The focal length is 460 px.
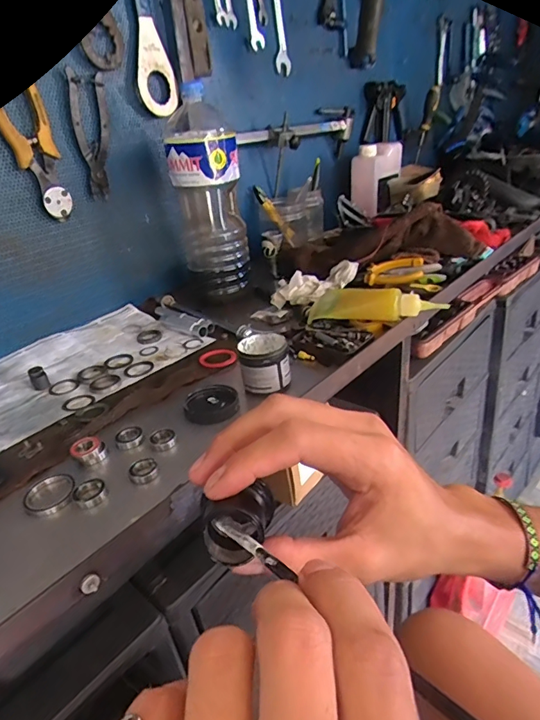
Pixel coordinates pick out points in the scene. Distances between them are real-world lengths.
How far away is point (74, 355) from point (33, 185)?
0.224 metres

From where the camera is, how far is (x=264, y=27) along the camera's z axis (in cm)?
79.4

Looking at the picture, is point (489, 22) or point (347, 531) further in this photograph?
point (489, 22)

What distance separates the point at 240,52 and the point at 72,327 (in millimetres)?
533

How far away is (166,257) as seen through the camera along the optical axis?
781 mm

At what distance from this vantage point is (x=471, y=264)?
76.4 centimetres

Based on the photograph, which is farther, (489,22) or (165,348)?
(489,22)

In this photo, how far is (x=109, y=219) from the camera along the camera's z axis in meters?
0.687

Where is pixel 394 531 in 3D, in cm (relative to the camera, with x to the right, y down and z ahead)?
(6.2, 8.6, 22.9)

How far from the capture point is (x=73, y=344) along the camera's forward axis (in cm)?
64.6

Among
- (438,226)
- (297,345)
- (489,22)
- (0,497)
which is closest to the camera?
(0,497)

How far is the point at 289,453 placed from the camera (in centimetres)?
21.1

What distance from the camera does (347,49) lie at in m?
0.937

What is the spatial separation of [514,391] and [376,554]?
1048 mm

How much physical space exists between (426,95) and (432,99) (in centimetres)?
2.9

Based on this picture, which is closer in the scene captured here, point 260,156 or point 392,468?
point 392,468

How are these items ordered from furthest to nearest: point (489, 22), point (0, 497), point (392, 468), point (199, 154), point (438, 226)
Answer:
point (489, 22) → point (438, 226) → point (199, 154) → point (0, 497) → point (392, 468)

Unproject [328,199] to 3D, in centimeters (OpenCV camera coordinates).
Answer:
(13.3, -36.2, 103.9)

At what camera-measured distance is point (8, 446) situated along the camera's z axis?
449 mm

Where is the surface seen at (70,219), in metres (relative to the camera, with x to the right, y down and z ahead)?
(-0.278, -0.195, 0.639)

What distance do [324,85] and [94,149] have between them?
1.718 ft

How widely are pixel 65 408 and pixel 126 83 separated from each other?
1.546ft

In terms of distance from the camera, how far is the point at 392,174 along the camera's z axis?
3.340ft
